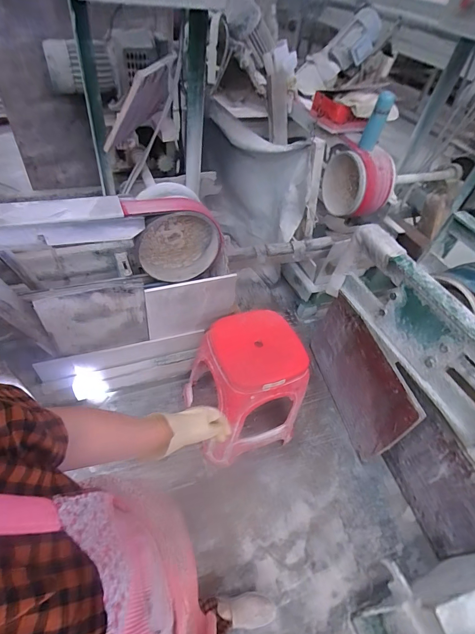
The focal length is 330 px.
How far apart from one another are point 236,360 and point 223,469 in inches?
19.39

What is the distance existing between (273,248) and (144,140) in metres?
0.76

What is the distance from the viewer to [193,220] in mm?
1132

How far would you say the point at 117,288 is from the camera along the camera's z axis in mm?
975

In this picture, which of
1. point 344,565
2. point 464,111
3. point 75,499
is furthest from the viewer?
point 464,111

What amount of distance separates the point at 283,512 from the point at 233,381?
0.55m

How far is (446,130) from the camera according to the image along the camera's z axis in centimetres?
175.6

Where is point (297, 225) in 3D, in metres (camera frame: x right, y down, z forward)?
(0.313, -0.479, 1.814)

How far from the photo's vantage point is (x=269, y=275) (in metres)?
2.22

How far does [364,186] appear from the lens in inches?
59.04

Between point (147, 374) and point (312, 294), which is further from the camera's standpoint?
point (312, 294)

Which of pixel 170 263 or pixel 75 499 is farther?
pixel 170 263

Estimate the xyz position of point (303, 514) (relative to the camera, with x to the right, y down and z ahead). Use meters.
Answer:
(0.232, 0.705, 1.143)

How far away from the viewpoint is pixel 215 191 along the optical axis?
175.4 centimetres

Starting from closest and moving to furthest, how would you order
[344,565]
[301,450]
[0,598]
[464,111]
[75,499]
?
[0,598] → [75,499] → [344,565] → [301,450] → [464,111]

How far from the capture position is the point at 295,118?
196.3 centimetres

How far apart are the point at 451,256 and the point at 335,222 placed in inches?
33.72

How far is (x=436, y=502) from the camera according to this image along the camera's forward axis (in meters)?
1.10

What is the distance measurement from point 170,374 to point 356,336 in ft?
2.52

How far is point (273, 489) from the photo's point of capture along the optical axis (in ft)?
4.05

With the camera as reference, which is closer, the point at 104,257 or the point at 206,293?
the point at 206,293

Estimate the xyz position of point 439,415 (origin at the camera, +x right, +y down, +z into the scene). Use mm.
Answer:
(619, 308, 1033)

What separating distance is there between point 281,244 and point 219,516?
4.038 ft
